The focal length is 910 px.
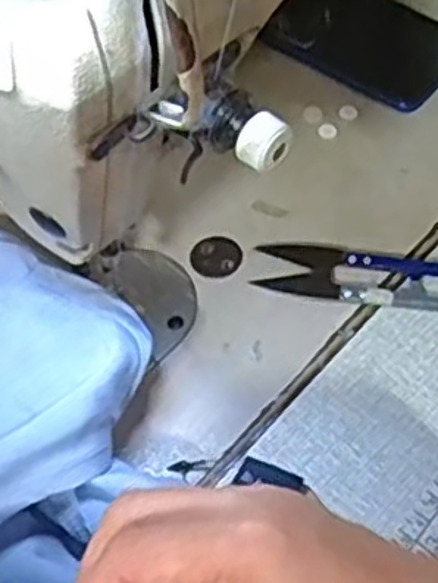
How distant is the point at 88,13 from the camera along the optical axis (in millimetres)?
246

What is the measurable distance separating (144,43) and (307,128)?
9.10 inches

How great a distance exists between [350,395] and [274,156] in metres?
0.13

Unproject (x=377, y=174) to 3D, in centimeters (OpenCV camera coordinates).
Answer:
(8.3, -6.2, 46.8)

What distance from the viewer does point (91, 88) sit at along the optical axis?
0.26 meters

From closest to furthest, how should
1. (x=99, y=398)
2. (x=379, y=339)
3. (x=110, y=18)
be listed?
1. (x=110, y=18)
2. (x=99, y=398)
3. (x=379, y=339)

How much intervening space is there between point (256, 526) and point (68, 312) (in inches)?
5.99

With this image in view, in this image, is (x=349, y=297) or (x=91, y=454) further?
(x=349, y=297)

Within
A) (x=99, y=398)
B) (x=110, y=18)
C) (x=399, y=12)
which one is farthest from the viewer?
(x=399, y=12)

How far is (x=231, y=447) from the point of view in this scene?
385 mm

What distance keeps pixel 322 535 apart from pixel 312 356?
0.14m

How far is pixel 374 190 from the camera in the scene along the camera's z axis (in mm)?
463

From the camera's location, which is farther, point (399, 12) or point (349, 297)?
point (399, 12)

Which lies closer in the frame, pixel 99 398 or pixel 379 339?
pixel 99 398

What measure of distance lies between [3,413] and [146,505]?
0.10m

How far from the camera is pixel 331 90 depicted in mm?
494

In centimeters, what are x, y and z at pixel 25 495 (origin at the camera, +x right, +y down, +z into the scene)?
(-6.8, 7.2, 34.2)

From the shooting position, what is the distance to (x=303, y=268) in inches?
16.75

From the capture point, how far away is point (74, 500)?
1.152ft

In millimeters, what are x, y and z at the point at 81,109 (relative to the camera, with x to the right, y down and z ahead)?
(-40, -53, 264)

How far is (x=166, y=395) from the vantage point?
399 mm

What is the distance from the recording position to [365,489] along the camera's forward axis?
0.37 metres

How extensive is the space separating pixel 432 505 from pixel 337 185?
17.4 cm
